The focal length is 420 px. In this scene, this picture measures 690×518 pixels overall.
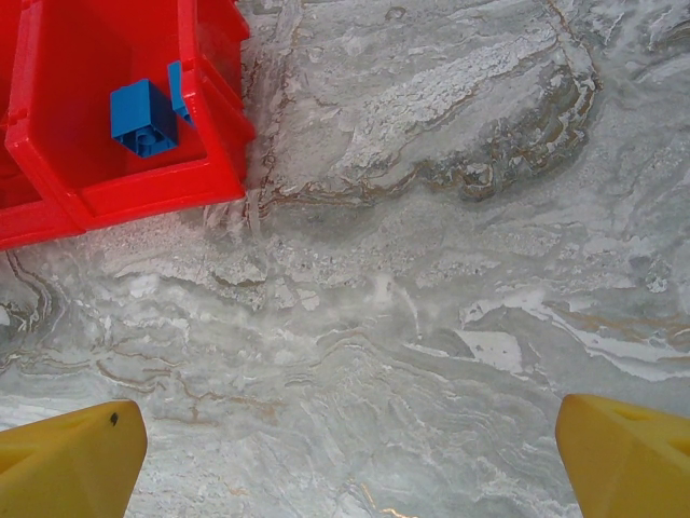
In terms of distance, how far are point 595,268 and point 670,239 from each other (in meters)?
0.04

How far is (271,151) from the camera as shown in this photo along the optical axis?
0.964ft

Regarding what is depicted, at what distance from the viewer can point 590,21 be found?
255 mm

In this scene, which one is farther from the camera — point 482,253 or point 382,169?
point 382,169

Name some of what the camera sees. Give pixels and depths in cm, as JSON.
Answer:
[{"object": "blue brick", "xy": [143, 116], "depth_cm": 28.5}, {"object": "tray", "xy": [129, 185], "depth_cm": 25.9}]

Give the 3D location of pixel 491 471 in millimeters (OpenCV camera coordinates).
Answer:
(74, 108, 213)

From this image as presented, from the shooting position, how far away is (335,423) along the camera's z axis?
9.42 inches

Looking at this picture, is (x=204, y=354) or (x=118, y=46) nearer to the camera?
(x=204, y=354)

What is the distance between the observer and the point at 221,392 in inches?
10.32

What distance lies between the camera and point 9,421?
0.30 meters

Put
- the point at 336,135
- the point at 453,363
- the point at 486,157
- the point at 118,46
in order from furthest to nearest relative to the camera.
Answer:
the point at 118,46
the point at 336,135
the point at 486,157
the point at 453,363

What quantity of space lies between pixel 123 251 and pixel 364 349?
0.19 m

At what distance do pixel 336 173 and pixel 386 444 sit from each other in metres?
0.17

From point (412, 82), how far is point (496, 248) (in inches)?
4.91

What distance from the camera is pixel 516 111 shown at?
0.25 metres

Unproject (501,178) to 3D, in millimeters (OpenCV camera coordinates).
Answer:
(91, -48, 247)

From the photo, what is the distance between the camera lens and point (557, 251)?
0.23 metres

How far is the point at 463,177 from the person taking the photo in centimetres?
25.3
